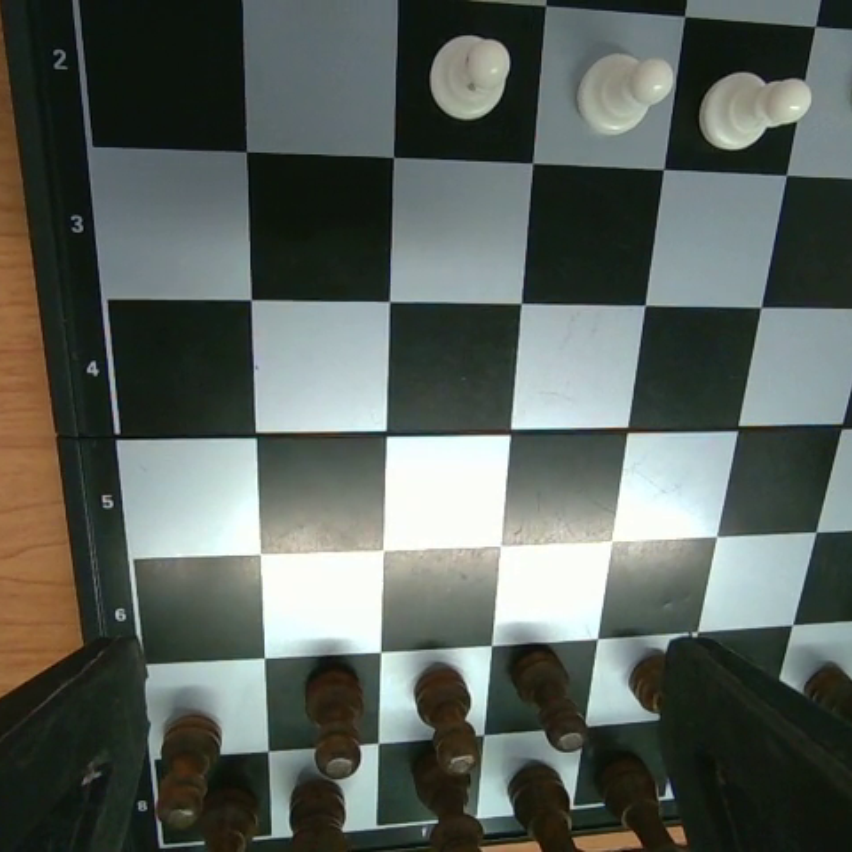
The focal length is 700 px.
### Up-down offset from the TCP line to the board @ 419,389, per the wrist camera? In mm, please.
9 millimeters up.

### Up-down offset from the TCP line to the white pawn @ 622,87, per the wrist camera?
[A] 76 millimeters down
[B] 76 millimeters up
B

### For alignment with the white pawn @ 622,87, would you move the gripper left or right?
[A] left
[B] right
B

